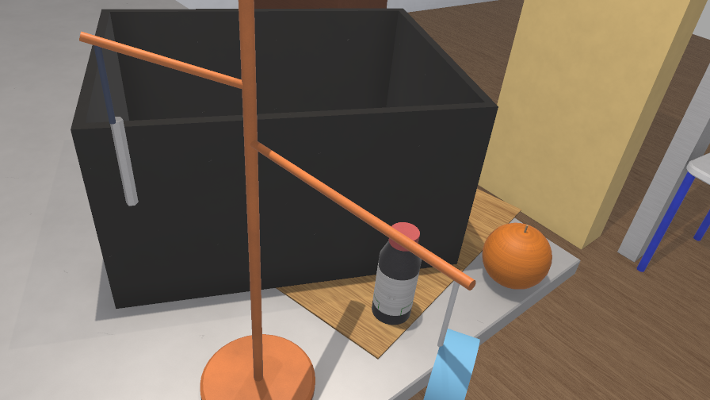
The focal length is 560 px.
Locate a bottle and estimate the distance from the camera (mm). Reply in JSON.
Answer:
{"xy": [396, 278], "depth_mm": 571}

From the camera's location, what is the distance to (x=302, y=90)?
822 millimetres

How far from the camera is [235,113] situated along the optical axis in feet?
2.677

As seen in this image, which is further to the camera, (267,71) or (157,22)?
(267,71)

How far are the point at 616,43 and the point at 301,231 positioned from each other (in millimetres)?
1545

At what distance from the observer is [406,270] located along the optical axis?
56.5cm

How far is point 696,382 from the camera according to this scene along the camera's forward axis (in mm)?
1670

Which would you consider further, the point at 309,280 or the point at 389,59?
the point at 389,59

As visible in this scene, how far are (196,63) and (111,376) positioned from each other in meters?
0.418

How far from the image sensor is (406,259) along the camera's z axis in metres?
0.561

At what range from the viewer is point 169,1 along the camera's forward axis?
1.393 m

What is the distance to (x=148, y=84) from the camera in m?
0.757

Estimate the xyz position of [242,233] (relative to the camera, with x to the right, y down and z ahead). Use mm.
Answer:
(-118, 35, 581)

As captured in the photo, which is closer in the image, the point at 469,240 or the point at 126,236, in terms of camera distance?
the point at 126,236

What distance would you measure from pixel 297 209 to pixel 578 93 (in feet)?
5.283

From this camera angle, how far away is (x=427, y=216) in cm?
63.7

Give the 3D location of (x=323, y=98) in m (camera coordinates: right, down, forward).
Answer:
(-0.047, -0.153, 0.839)

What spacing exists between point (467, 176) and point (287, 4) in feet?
7.063
